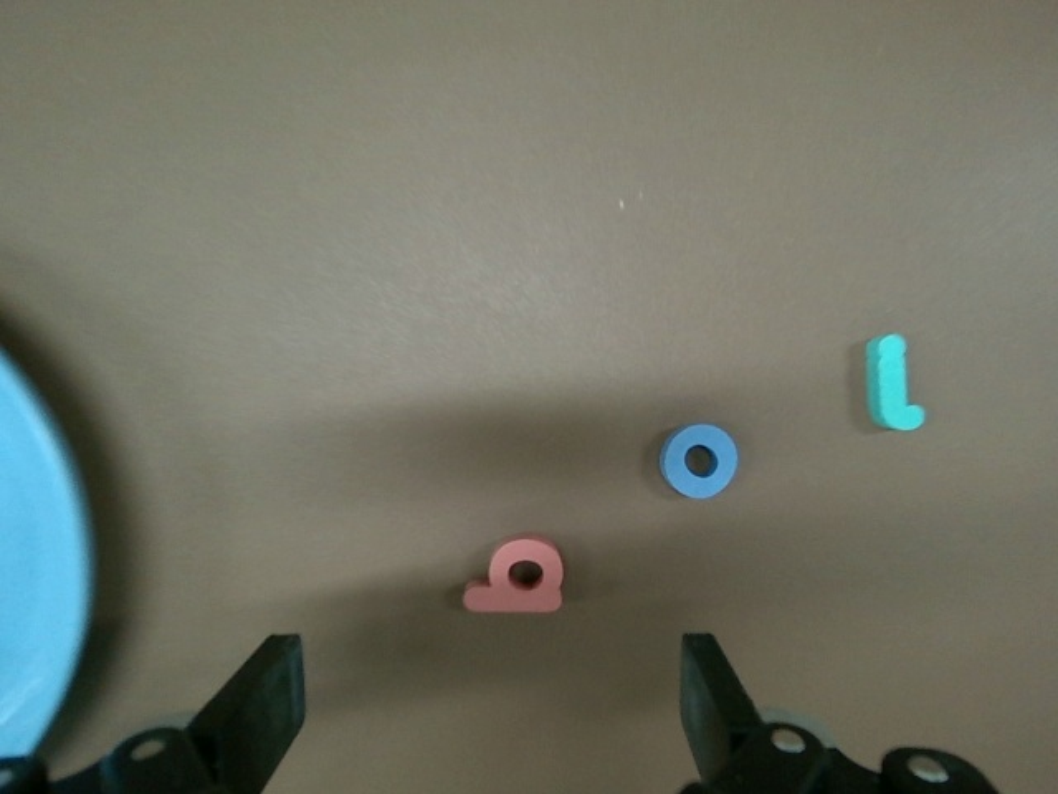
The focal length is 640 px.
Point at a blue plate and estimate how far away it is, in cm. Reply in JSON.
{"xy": [45, 550], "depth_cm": 19.3}
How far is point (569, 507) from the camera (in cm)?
21.9
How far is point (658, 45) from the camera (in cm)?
21.2
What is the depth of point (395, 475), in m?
0.215
